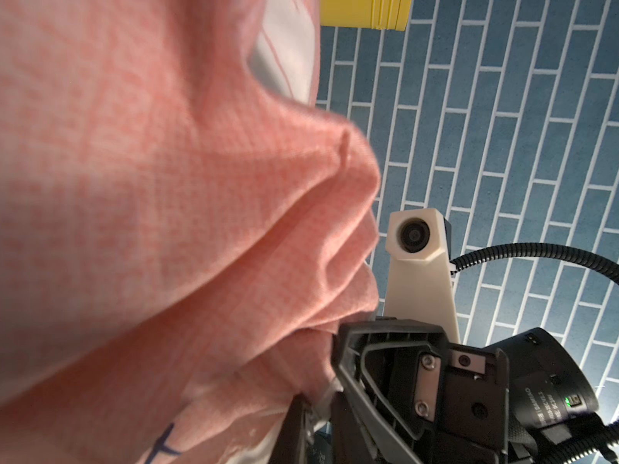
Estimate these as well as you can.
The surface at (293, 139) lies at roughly 5.9 cm from the camera.
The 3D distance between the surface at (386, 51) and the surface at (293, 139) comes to 52.4 cm.
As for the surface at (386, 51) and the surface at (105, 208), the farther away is the surface at (386, 51).
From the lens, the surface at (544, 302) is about 47.0 cm away.
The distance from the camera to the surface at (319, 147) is 6.3 cm.
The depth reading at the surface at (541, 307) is 47.2 cm.
